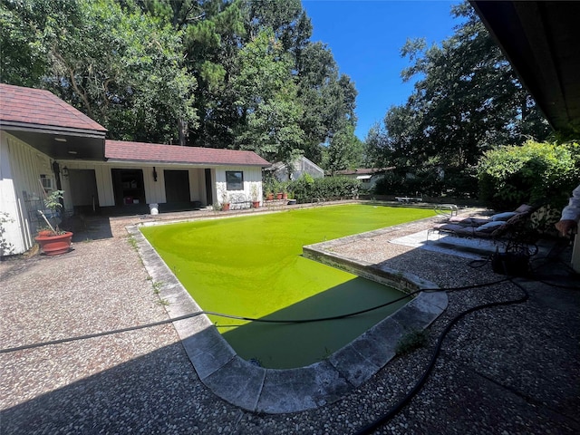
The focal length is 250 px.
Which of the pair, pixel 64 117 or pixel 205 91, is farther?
pixel 205 91

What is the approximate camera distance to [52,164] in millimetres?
8945

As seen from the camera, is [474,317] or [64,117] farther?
[64,117]

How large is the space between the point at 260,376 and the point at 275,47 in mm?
21806

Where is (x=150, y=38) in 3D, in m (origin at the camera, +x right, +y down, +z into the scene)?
(-7.66, -9.86, 13.70)

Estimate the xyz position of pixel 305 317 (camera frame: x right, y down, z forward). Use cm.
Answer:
(19, 121, 302)

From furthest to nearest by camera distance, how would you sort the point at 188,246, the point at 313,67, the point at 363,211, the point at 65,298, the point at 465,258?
the point at 313,67, the point at 363,211, the point at 188,246, the point at 465,258, the point at 65,298

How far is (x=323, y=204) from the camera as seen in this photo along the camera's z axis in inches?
604

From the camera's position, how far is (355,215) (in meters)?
11.7

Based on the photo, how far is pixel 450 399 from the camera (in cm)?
160

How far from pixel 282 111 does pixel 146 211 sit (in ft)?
34.5

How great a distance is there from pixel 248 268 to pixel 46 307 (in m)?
2.77

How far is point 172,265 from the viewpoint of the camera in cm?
489

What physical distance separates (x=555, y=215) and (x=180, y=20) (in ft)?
75.1

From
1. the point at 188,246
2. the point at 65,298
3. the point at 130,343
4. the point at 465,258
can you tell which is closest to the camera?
the point at 130,343

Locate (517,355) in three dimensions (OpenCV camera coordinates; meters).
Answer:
(1.79, 1.08, 1.95)

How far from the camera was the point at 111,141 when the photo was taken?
11648mm

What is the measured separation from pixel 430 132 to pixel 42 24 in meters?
22.3

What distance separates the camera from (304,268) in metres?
4.67

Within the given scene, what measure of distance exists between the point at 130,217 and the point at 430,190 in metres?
16.9

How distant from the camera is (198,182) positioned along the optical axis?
14.4 m

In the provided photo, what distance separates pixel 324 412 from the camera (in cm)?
155

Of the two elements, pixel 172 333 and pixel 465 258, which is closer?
pixel 172 333
